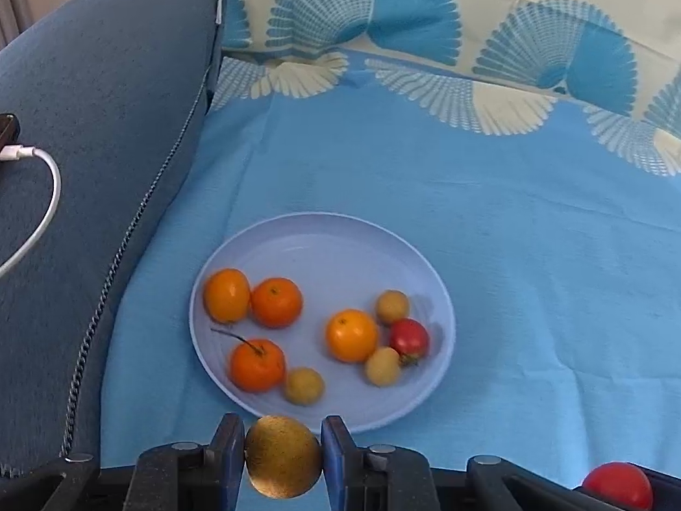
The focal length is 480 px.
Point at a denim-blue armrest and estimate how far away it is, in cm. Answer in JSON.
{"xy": [39, 188], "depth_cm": 26.1}
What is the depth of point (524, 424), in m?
0.330
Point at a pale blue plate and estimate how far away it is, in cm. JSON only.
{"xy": [332, 238], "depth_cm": 41.2}
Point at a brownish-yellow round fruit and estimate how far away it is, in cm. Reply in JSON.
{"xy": [284, 456], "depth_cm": 12.9}
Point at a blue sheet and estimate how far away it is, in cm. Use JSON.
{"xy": [591, 297], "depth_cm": 39.8}
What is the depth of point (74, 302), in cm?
30.7
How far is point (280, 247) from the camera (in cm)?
40.5
